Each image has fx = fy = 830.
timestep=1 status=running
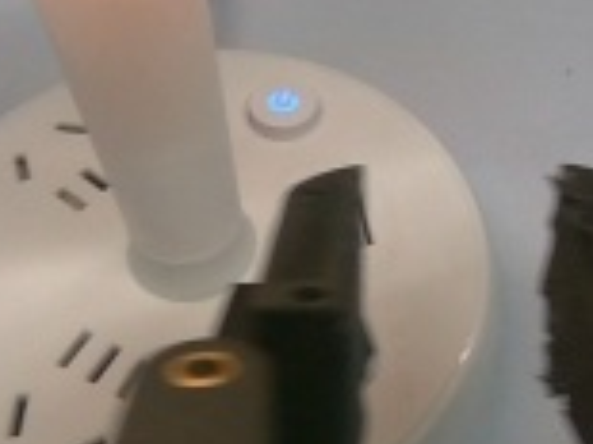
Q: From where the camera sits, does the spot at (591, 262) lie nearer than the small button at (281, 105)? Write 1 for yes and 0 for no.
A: 1
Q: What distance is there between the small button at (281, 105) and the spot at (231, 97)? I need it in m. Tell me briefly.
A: Around 0.012 m, point to point.
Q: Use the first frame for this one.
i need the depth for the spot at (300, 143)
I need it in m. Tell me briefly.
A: I'd say 0.181 m.
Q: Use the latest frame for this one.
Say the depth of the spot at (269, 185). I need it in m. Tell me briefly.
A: I'd estimate 0.174 m.
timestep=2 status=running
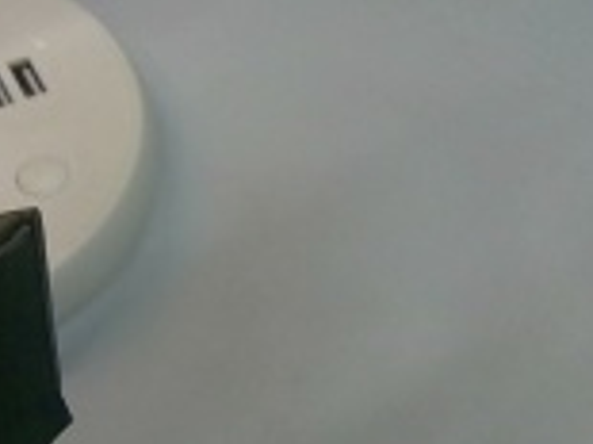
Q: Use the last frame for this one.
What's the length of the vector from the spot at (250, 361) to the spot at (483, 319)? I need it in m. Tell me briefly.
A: Approximately 0.066 m.
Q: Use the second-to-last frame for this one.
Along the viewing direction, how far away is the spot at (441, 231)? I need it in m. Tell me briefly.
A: The camera is 0.167 m from the spot at (441, 231).
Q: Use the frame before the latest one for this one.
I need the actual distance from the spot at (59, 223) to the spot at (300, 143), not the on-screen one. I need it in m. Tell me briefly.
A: It comes to 0.052 m.
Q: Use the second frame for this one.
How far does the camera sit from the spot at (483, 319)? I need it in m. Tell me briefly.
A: I'd estimate 0.232 m.
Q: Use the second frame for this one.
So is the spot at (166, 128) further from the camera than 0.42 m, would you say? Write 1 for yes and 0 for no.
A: 0
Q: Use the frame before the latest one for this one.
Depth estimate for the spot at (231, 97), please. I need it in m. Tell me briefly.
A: 0.190 m.
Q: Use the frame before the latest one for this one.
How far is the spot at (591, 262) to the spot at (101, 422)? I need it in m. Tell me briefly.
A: Estimated: 0.092 m.
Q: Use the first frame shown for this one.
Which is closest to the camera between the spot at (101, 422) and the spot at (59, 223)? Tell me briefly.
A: That would be the spot at (101, 422).
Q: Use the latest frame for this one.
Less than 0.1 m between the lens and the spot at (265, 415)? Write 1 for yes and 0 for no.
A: 0
